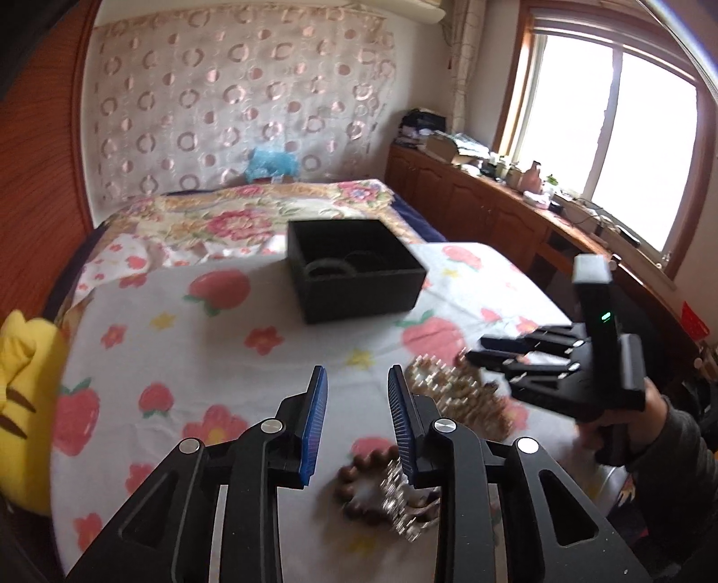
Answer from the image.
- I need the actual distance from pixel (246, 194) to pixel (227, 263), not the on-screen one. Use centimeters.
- A string stretched from pixel (246, 194) to pixel (227, 263) would measure 105.7 centimeters.
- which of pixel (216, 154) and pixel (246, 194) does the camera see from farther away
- Between pixel (246, 194) and pixel (216, 154), the one that lies farther from the camera is pixel (216, 154).
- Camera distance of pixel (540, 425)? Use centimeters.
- From the viewpoint of this photo, pixel (540, 425) is 21.5 centimeters away.
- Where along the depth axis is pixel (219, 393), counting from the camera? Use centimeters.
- Pixel (219, 393) sits 19.7 centimeters from the camera.
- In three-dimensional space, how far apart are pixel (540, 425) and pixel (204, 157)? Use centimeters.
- Pixel (204, 157) lies at a distance from pixel (540, 425) of about 217.5 centimeters.
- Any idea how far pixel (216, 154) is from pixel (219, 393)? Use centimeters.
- The direct distance between pixel (216, 154) and pixel (219, 393) works out to 199.5 centimeters.
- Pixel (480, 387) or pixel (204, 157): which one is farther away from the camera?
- Of pixel (480, 387) and pixel (204, 157), the more remote from the camera is pixel (204, 157).
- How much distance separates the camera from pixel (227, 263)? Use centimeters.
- In this image, the depth of pixel (227, 263) is roughly 32.8 centimeters.
